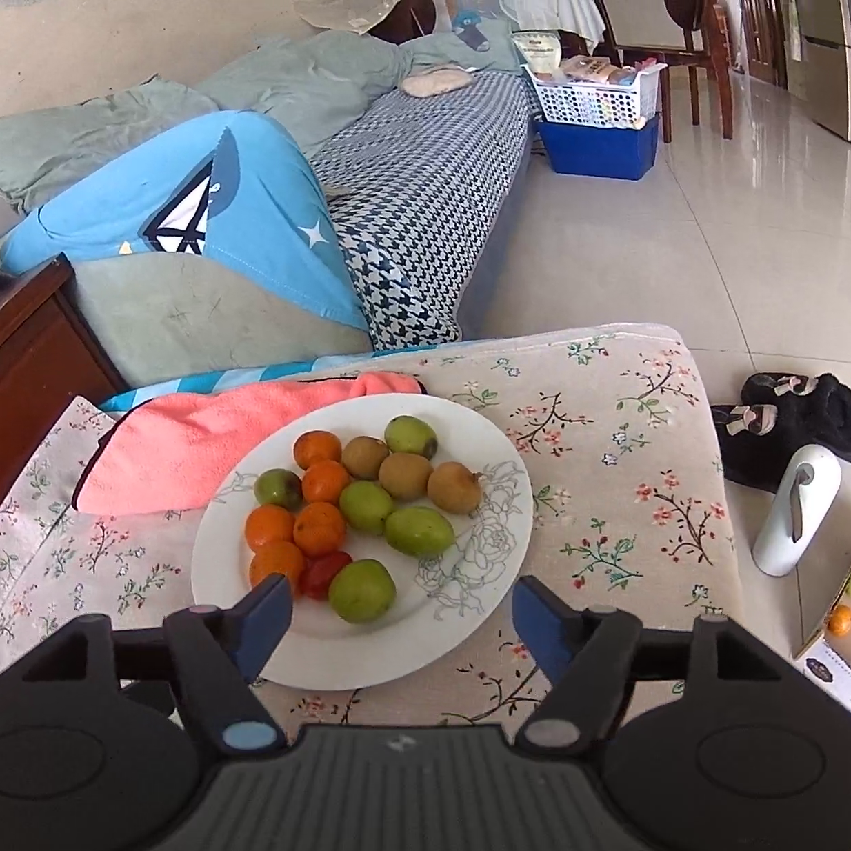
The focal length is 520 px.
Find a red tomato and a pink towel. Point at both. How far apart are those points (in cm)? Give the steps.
Red tomato: pixel (316, 580), depth: about 25.8 cm
Pink towel: pixel (171, 452), depth: about 36.9 cm
Gap across the image: about 15.0 cm
Depth gap = 36.9 - 25.8 = 11.1 cm
Distance = sqrt(gap across the image^2 + depth gap^2) = sqrt(15.0^2 + 11.1^2) = 18.7 cm
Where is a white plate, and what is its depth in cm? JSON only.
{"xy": [443, 596], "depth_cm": 24.8}
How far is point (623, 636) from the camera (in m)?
0.079
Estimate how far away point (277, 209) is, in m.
0.360
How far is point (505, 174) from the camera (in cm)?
104.6
